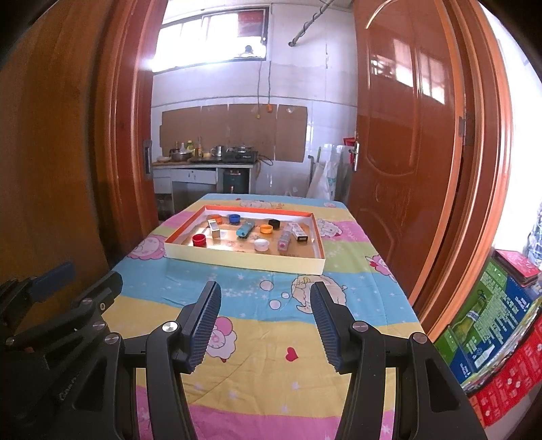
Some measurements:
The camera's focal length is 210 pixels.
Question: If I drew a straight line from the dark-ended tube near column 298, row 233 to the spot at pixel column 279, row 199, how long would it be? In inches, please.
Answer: about 12.5 in

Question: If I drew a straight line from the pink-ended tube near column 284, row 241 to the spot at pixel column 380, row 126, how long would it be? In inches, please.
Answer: about 32.2 in

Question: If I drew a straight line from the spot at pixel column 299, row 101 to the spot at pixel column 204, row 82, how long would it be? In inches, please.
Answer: about 45.4 in

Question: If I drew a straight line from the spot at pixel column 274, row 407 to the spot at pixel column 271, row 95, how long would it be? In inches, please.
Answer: about 98.3 in

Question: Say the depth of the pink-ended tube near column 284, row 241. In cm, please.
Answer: about 41.8 cm

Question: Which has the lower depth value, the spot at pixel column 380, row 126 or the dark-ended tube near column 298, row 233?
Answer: the dark-ended tube near column 298, row 233

